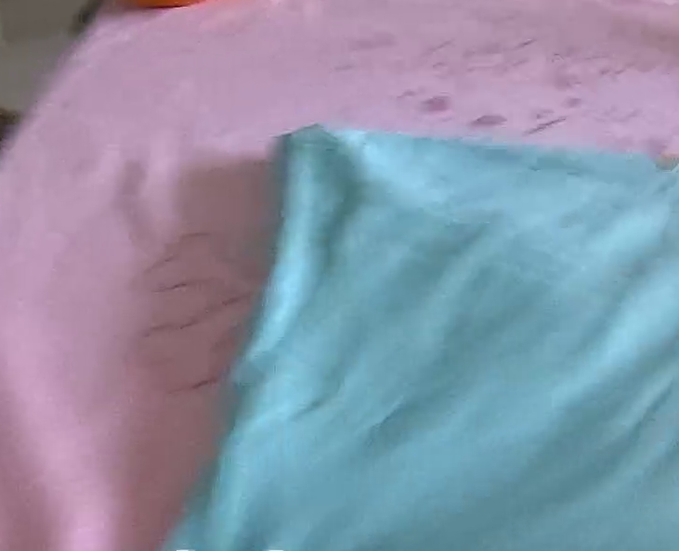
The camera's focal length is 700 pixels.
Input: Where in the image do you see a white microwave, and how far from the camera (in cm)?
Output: I don't see the white microwave anywhere in the frame.
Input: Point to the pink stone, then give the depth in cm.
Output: The camera can't see the pink stone from here.
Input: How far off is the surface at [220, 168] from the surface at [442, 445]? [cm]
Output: About 17.3 centimeters
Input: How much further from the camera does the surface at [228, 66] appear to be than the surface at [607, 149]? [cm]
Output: About 6.3 centimeters
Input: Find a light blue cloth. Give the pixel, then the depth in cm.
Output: [564, 370], 21.6 centimeters
